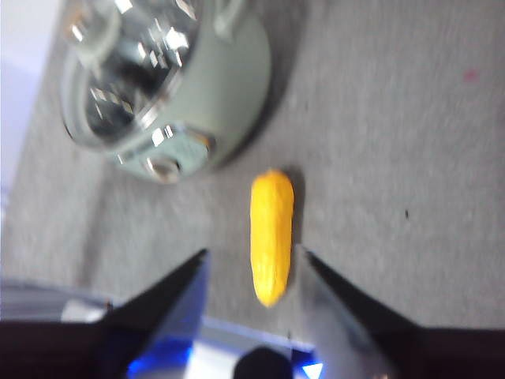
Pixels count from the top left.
(1) What tool-frame translation puts the tip on the pot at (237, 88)?
Solution: left by 21 mm, up by 36 mm, forward by 271 mm
(2) Estimate the straight-line distance from the gripper tips to the corn.
Solution: about 224 mm
